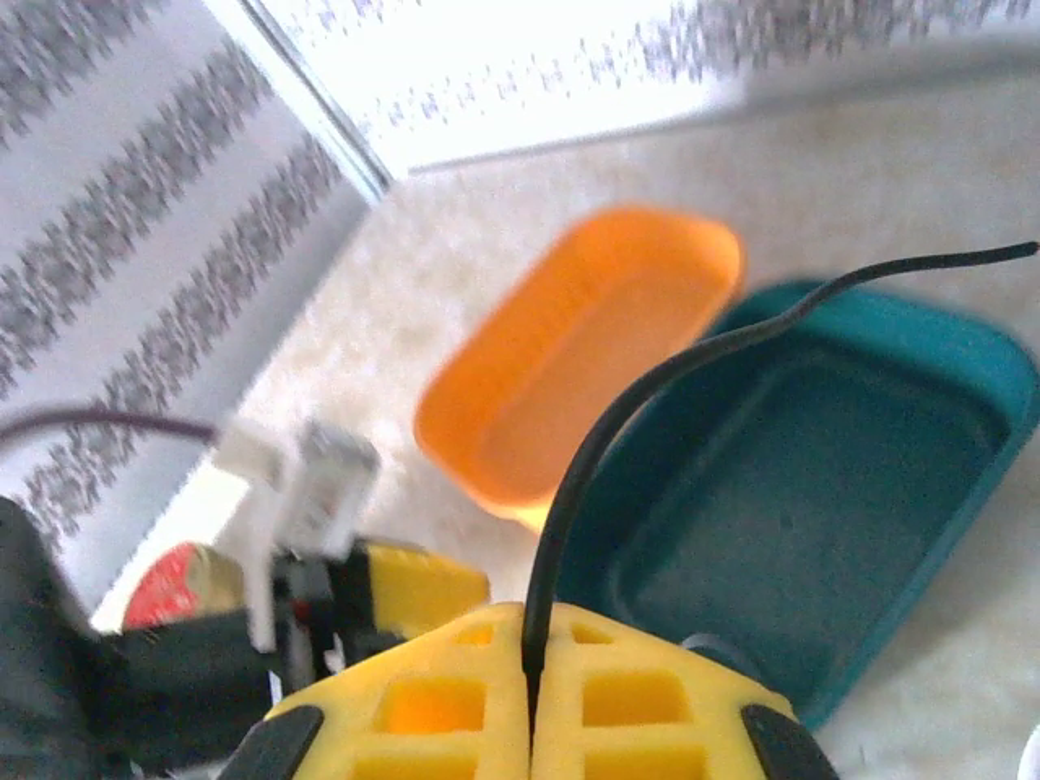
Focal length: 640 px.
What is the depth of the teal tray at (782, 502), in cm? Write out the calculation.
Physical size ≈ 21.4 cm
Opposite edges: (688, 636), (916, 302)
Size in pixels = √((916 - 688)² + (636 - 302)²) = 404 px
Distance = focal length · physical size / size in pixels = 640 · 21.4 / 404 = 33.9 cm
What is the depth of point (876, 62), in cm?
51.3
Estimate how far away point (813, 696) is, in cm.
30.6
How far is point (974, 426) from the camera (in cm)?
33.7
